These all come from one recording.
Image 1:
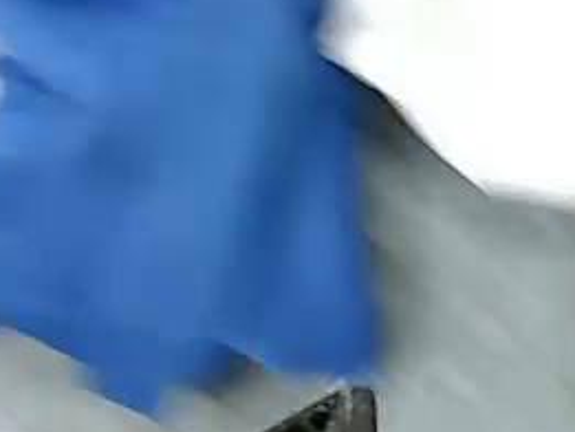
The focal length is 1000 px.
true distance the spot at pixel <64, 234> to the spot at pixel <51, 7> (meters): 0.05
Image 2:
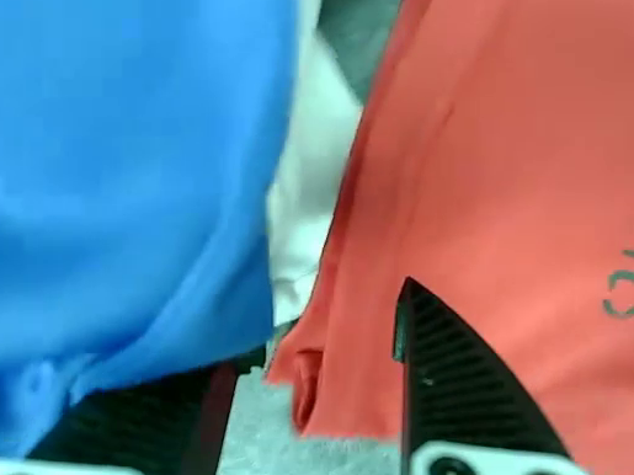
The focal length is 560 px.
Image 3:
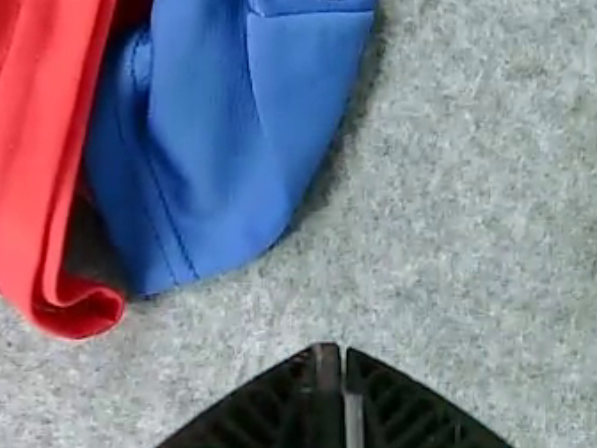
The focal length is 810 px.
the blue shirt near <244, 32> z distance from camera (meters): 0.21
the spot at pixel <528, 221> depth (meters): 0.23
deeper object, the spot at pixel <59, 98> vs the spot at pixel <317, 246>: spot at pixel <317, 246>
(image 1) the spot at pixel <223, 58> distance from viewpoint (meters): 0.24
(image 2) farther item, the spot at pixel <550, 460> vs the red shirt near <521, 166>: red shirt near <521, 166>
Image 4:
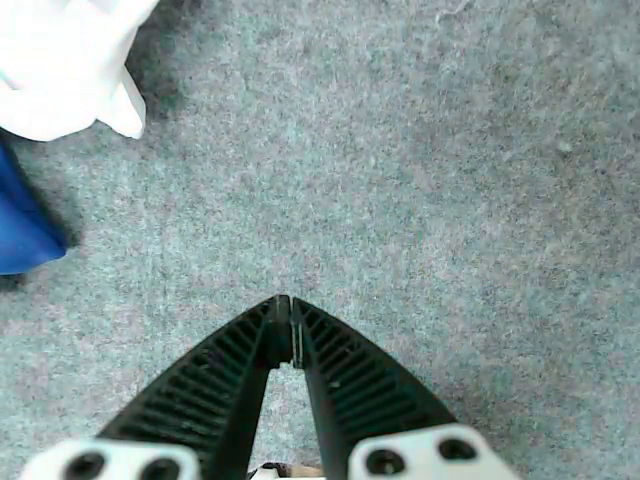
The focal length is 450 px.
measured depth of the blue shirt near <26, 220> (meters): 0.20
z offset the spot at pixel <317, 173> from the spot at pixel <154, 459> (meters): 0.14
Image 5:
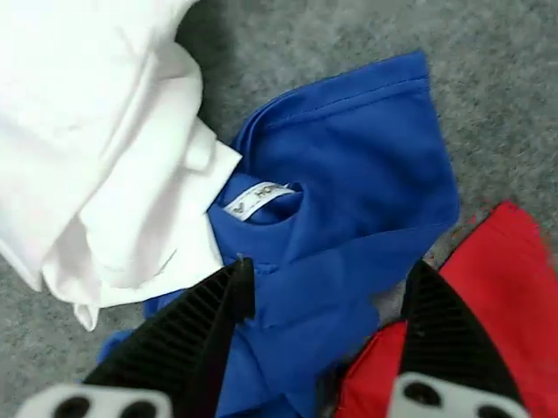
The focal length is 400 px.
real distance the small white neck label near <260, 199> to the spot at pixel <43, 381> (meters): 0.17
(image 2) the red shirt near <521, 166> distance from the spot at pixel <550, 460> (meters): 0.08
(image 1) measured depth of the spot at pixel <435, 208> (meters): 0.24
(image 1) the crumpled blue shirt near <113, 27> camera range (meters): 0.25
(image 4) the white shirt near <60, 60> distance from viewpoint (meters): 0.18
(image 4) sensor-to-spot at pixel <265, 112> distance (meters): 0.21
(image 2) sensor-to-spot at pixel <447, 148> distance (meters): 0.14
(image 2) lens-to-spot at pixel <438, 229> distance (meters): 0.15
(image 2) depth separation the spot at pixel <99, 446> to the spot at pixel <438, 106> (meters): 0.05
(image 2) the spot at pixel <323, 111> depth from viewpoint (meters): 0.13
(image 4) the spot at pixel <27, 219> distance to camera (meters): 0.20
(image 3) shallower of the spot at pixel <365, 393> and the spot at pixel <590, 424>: spot at pixel <365, 393>
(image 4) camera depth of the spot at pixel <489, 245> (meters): 0.22
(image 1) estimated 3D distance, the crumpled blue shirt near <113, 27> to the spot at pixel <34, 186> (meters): 0.04
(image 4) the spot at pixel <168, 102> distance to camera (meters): 0.21
